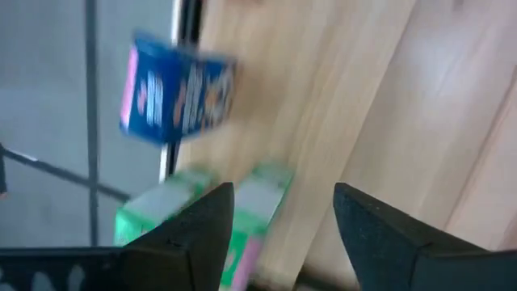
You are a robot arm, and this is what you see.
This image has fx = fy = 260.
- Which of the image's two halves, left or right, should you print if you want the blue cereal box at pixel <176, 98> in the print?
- left
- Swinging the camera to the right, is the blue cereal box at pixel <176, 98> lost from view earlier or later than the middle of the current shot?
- earlier
